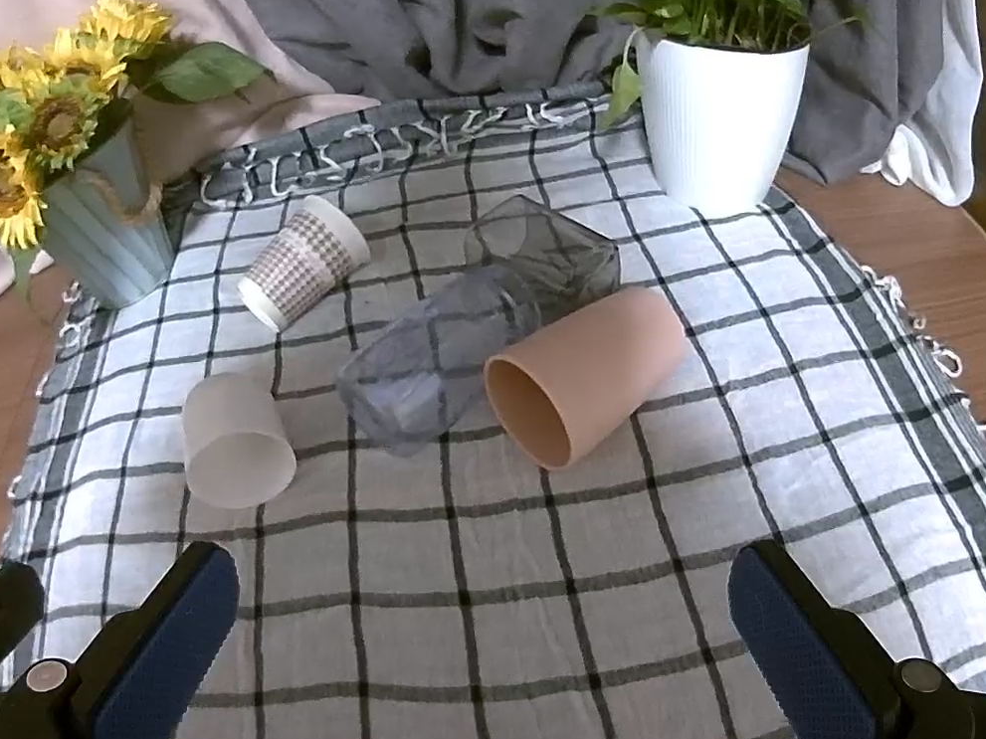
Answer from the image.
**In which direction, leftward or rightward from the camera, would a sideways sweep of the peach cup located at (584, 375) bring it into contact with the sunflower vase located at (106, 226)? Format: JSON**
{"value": "leftward"}

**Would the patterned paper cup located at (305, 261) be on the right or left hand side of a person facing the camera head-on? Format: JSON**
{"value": "right"}

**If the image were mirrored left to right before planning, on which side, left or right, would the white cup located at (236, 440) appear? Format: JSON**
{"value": "right"}

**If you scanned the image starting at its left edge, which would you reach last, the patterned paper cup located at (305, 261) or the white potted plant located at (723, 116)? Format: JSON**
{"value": "the white potted plant"}

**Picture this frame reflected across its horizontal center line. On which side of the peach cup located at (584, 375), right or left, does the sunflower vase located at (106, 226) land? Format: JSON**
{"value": "left"}

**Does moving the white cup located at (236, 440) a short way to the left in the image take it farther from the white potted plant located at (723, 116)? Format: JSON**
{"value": "yes"}

